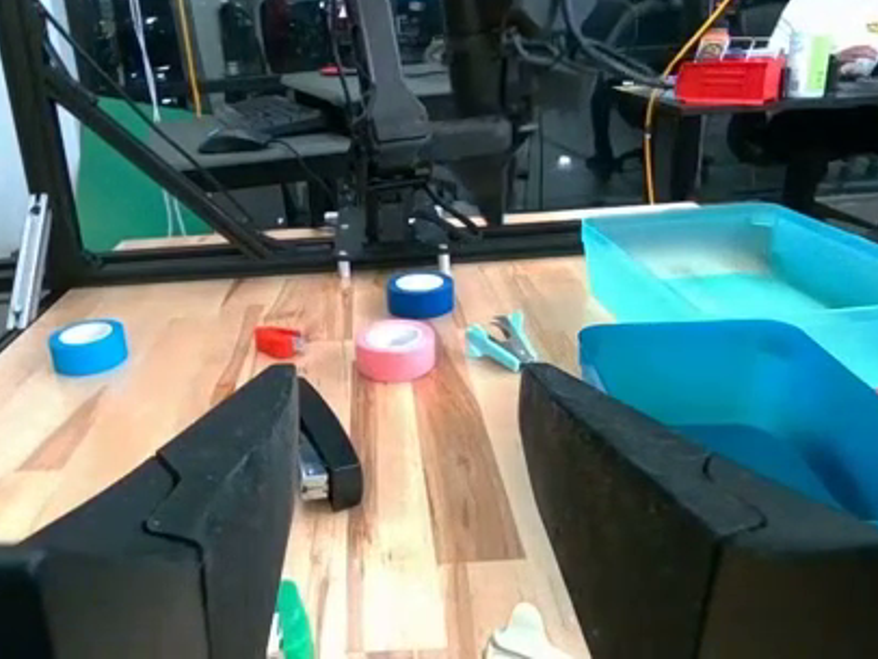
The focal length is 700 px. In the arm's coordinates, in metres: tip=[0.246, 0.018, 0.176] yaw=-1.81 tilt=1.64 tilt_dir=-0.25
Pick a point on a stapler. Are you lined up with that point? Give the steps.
Stapler: pixel (327, 463)
Where the gripper would land if lowered straight down: below the picture
Offset right in the picture: about -0.039 m
Offset up in the picture: about 0.239 m
Picture right, in the arm's axes = (cos(yaw), sin(yaw)) = (cos(-1.81), sin(-1.81)) = (-0.237, -0.972)
Picture up, in the arm's axes = (-sin(yaw), cos(yaw)) = (0.972, -0.237)
Move = offset right * picture right + offset up * picture up = -0.039 * (-0.237, -0.972) + 0.239 * (0.972, -0.237) = (0.242, -0.019) m
Goal = tip + move = (0.246, 0.018) + (0.242, -0.019) = (0.488, -0.001) m
Length of the move = sqrt(0.242^2 + (-0.019)^2) = 0.243 m
Lined up (within 0.02 m)? 0.243 >= 0.02, so no
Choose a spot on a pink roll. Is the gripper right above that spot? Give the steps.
Pink roll: pixel (401, 348)
Where the gripper would land if lowered straight down: below the picture
Offset right in the picture: about 0.011 m
Offset up in the picture: about 0.381 m
Picture right, in the arm's axes = (cos(yaw), sin(yaw)) = (cos(-1.81), sin(-1.81)) = (-0.237, -0.972)
Picture up, in the arm's axes = (-sin(yaw), cos(yaw)) = (0.972, -0.237)
Move = offset right * picture right + offset up * picture up = 0.011 * (-0.237, -0.972) + 0.381 * (0.972, -0.237) = (0.368, -0.101) m
Goal = tip + move = (0.246, 0.018) + (0.368, -0.101) = (0.614, -0.083) m
Length of the move = sqrt(0.368^2 + (-0.101)^2) = 0.382 m
Lined up (within 0.02 m)? 0.382 >= 0.02, so no
